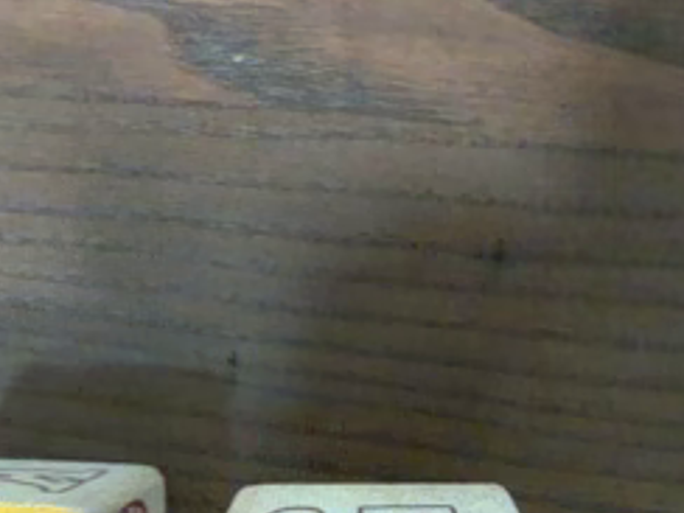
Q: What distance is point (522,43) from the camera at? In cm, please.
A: 12.4
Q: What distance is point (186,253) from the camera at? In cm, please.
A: 12.5
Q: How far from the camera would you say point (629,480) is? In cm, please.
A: 11.8
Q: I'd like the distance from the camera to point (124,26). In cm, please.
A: 12.9
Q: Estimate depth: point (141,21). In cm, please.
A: 12.9
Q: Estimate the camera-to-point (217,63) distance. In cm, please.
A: 12.7
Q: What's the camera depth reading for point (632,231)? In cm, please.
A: 12.1
